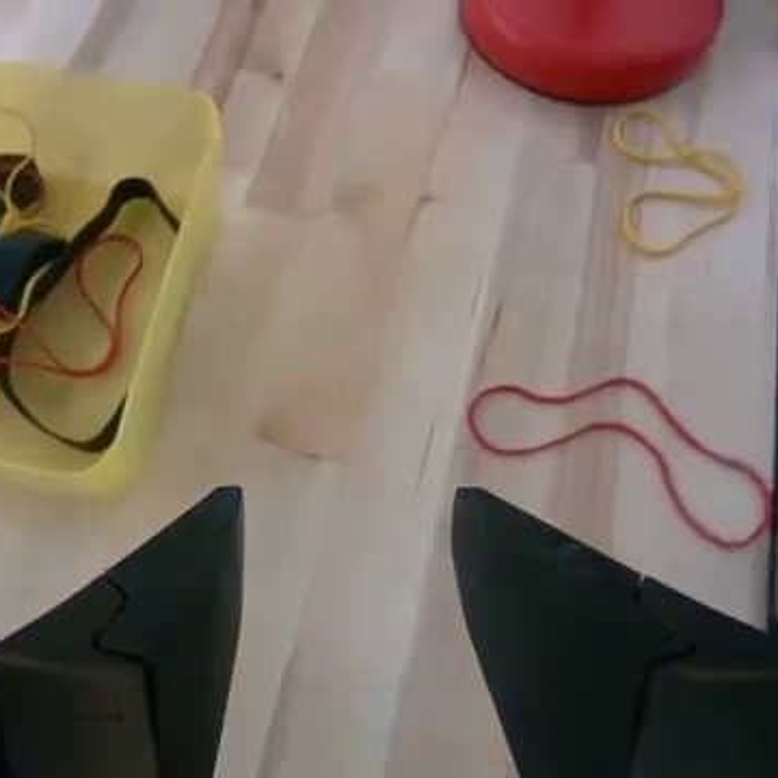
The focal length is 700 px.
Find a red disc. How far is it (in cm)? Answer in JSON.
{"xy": [591, 50], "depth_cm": 38.1}
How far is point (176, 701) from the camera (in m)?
0.066
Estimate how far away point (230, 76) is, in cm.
40.7
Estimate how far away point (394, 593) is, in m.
0.296
